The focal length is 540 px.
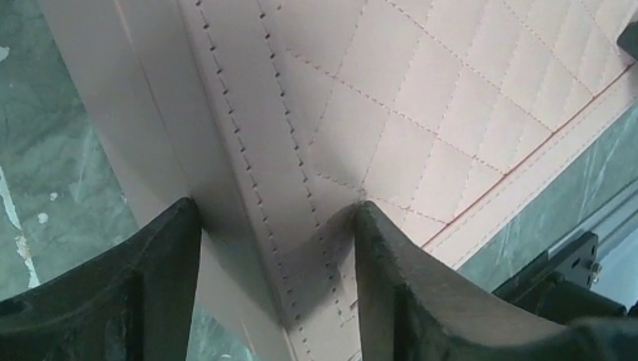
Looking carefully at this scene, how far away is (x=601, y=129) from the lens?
0.773ft

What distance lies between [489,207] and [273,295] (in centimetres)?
9.2

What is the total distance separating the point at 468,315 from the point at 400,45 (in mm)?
83

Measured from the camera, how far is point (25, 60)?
0.573 ft

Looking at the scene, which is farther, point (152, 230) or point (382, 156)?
point (382, 156)

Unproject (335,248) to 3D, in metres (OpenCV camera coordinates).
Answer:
(0.004, 0.018, 0.143)

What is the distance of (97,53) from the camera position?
141 millimetres

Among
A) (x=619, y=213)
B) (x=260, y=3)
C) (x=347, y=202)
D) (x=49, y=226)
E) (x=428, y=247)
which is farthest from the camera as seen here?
(x=619, y=213)

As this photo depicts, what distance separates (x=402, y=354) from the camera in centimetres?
7.9

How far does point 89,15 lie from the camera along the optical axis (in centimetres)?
13.0

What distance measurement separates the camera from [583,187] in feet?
1.681

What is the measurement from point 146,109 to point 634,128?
1.852 ft

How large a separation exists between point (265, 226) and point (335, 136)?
0.028 m

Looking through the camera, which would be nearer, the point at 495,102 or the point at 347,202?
the point at 347,202

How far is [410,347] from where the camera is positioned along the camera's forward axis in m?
0.076

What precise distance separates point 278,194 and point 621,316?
416 mm

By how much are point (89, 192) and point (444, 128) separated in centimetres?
13.3

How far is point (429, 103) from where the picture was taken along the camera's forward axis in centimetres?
15.3

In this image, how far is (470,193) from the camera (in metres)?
0.181

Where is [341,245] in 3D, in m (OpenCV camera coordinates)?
(0.006, 0.017, 0.144)

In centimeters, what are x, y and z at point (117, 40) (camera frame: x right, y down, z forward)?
(-4.8, -3.3, 12.4)

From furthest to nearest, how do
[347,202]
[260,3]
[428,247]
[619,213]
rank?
[619,213] → [428,247] → [347,202] → [260,3]
